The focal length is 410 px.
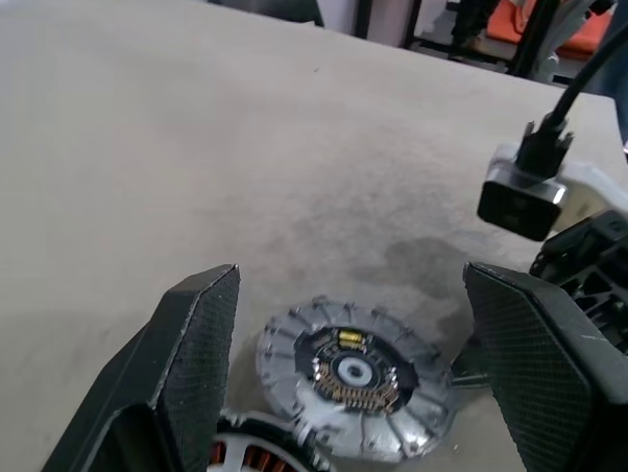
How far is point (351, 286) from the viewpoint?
9.16 inches

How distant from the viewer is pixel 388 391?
169mm

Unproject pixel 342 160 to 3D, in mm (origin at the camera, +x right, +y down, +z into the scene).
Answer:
(22, -60, 327)

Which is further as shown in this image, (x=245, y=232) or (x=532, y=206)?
(x=245, y=232)

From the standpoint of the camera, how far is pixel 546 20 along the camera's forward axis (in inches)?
43.11

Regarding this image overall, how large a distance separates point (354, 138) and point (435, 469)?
26.4 cm

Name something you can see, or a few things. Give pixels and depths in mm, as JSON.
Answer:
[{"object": "lid", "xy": [351, 377], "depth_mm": 171}]

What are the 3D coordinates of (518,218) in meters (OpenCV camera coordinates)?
(0.108, -0.009, 0.216)

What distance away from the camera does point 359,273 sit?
9.49 inches

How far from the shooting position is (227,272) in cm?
10.0

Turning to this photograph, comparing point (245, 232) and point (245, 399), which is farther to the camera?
point (245, 232)

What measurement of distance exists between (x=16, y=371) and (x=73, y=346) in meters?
0.023

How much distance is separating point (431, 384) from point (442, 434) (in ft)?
0.070

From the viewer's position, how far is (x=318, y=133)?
35.6 centimetres

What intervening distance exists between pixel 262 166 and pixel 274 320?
0.151m

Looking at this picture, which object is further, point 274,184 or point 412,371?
point 274,184

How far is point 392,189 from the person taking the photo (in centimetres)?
30.6

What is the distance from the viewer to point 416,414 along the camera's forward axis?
162 millimetres
